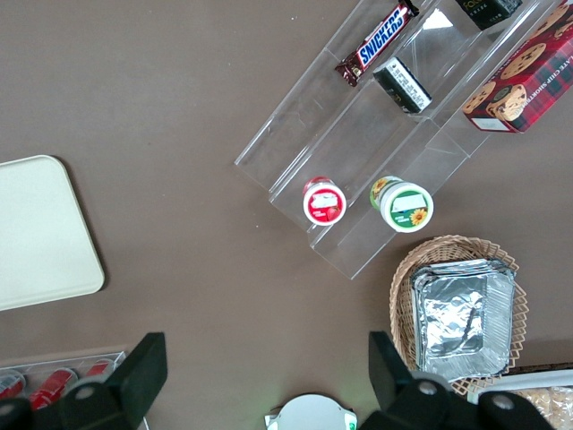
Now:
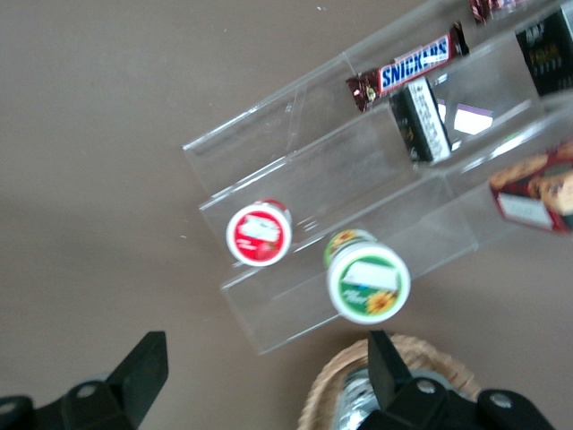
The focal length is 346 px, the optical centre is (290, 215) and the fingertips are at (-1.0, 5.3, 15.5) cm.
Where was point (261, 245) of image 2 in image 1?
[329, 210]
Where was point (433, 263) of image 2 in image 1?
[444, 178]
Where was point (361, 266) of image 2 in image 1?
[400, 199]
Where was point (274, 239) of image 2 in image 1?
[335, 203]
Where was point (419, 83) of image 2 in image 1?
[392, 62]
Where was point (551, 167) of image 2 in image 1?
[497, 94]
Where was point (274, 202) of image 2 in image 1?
[322, 179]
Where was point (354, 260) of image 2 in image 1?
[394, 197]
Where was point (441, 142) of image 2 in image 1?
[422, 96]
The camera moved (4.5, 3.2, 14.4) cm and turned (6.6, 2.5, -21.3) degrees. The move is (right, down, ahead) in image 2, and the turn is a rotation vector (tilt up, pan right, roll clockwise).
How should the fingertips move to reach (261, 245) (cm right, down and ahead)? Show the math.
Match in image 1: (329, 210)
Lens distortion: small
Corrected for the turn = (329, 210) rotated by (-6.6, -2.5, 21.3) degrees = (306, 261)
Disparity in x = 306 - 261 = 45 px
Pixels from centre = 306 - 290 = 16 px
Depth = (focal length × move right - pixels from centre × move ahead) / disparity = (346 × 4.5 - 16 × 14.4) / 45 = (1557 - 230.4) / 45 = 1326.6 / 45 = 29.5 cm
Right of the camera = (x - centre x) × depth / focal length = (261 - 290) × 29.5 / 346 = -2.5 cm
Down from the camera = (y - centre y) × depth / focal length = (245 - 215) × 29.5 / 346 = 2.6 cm
From the fingertips = (right, down, depth) - fingertips = (-2.5, 2.6, 29.5) - (-1.0, 5.3, 15.5) = (-1.5, -2.7, 14.0) cm
Would the fingertips close on that exact spot? no
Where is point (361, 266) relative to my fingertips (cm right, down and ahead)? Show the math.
Match in image 1: (400, 199)
Lens distortion: small, but there's too little parallax to triangulate reliably
Depth ≈ 23.5 cm
Right of the camera = (x - centre x) × depth / focal length = (361 - 290) × 23.5 / 346 = 4.8 cm
Down from the camera = (y - centre y) × depth / focal length = (266 - 215) × 23.5 / 346 = 3.5 cm
From the fingertips = (right, down, depth) - fingertips = (4.8, 3.5, 23.5) - (-1.0, 5.3, 15.5) = (5.8, -1.8, 8.0) cm
Would the fingertips close on that exact spot? no
